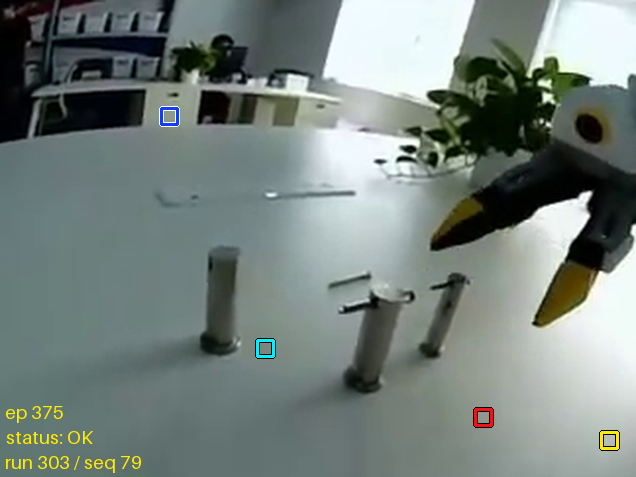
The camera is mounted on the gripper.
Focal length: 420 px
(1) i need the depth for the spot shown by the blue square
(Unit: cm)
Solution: roughly 270.2 centimetres
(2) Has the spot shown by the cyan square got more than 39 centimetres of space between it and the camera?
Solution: nope
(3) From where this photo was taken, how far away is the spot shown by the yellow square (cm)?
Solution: roughly 21.6 centimetres
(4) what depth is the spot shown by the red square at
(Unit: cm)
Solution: roughly 23.0 centimetres
